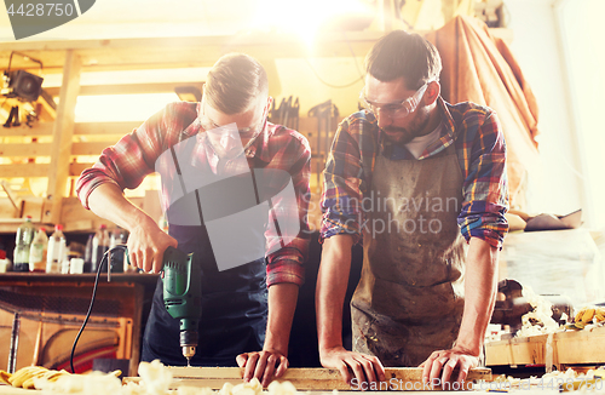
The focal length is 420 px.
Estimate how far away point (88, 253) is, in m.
2.312
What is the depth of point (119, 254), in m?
2.191
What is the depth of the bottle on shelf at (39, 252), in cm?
221.9
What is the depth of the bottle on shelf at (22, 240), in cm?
225.6
